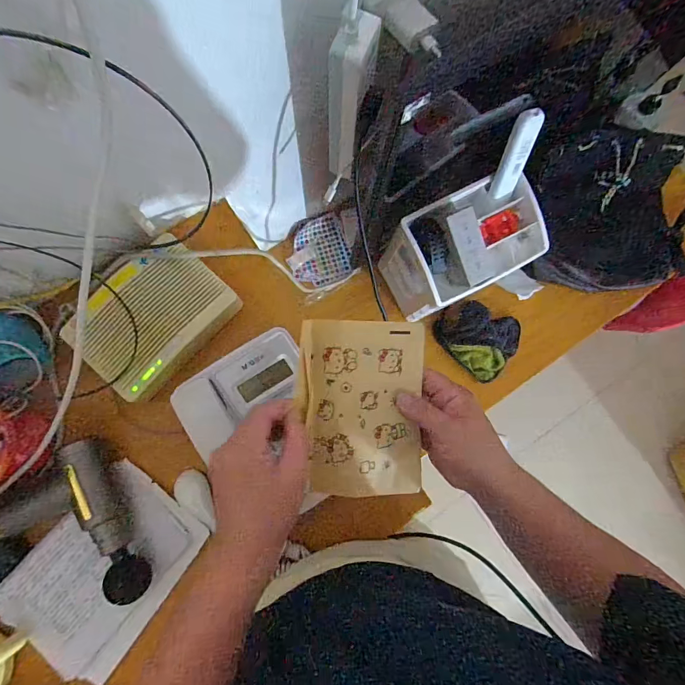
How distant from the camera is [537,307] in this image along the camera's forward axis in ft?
2.750

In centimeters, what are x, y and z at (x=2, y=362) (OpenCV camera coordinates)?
(-37.6, 2.2, 43.1)

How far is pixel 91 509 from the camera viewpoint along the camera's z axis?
429 mm

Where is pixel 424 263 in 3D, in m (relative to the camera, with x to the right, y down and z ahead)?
(0.116, -0.112, 0.549)

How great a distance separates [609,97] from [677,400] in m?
0.959

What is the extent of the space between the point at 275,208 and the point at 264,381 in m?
0.337

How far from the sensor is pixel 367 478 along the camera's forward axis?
35.2 centimetres

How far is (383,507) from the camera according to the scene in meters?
0.495

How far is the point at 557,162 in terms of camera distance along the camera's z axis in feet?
2.555

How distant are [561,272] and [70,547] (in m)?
0.921

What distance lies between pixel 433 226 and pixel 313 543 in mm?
447

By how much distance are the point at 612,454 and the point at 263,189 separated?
1650 mm

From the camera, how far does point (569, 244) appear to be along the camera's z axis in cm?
78.7

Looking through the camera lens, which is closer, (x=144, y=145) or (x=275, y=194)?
(x=144, y=145)

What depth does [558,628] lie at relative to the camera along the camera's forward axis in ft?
1.250

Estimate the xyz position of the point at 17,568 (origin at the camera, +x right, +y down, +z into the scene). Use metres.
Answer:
(-0.375, 0.261, 0.449)

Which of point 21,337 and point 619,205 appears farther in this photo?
point 619,205

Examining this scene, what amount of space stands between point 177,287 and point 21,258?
16.9 cm

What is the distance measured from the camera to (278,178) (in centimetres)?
58.6

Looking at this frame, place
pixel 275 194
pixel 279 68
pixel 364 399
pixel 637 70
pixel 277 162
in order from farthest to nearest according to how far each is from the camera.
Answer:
pixel 637 70 > pixel 275 194 > pixel 277 162 > pixel 279 68 > pixel 364 399

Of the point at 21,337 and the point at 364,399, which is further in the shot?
the point at 21,337

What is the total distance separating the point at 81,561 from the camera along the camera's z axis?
1.483ft

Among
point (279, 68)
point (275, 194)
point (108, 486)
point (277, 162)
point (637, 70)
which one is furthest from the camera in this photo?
point (637, 70)
